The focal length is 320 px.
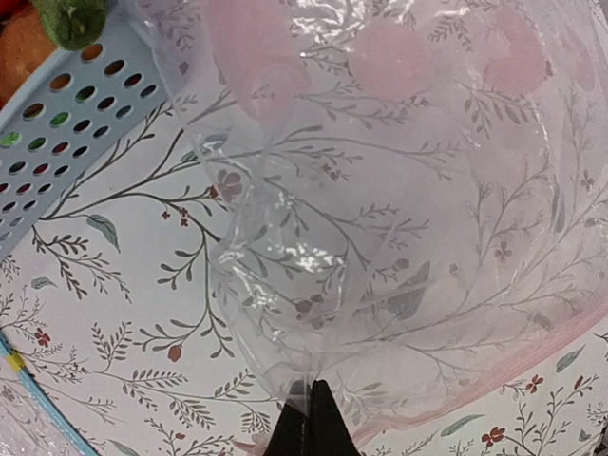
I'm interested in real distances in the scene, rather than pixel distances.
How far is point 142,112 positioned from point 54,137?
0.048 metres

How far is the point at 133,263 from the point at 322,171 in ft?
0.358

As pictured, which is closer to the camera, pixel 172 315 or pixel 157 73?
pixel 157 73

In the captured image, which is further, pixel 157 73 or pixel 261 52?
pixel 261 52

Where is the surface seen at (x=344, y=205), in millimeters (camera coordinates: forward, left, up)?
(155, -19, 10)

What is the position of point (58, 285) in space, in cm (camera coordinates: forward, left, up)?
(15.4, 14.9, -3.6)

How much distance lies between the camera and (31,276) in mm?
153

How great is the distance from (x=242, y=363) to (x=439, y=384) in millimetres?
112

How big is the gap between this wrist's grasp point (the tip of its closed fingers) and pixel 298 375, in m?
0.071

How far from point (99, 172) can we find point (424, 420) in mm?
236

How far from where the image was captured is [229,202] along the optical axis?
0.504 feet

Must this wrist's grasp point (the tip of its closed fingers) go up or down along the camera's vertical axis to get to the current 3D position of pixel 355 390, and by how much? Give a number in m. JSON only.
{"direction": "down", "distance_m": 0.038}

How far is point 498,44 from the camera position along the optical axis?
0.151 m

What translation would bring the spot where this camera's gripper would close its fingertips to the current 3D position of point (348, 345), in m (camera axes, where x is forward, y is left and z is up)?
(0.065, -0.021, -0.009)

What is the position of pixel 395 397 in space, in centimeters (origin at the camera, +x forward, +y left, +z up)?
(16.1, -5.1, -9.7)

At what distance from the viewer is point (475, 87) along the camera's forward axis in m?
0.153

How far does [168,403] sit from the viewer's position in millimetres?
159

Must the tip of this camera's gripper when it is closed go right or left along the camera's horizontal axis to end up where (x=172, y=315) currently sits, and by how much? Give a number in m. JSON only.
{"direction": "left", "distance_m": 0.071}

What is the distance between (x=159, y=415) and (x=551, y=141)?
29.2cm

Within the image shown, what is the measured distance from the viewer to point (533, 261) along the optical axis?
15.9 cm

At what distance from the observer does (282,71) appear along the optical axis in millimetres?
150

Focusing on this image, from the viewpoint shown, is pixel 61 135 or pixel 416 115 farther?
pixel 416 115

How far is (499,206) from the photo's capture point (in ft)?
0.513

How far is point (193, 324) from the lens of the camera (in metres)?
0.156

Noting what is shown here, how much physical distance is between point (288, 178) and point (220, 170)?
1.31 inches
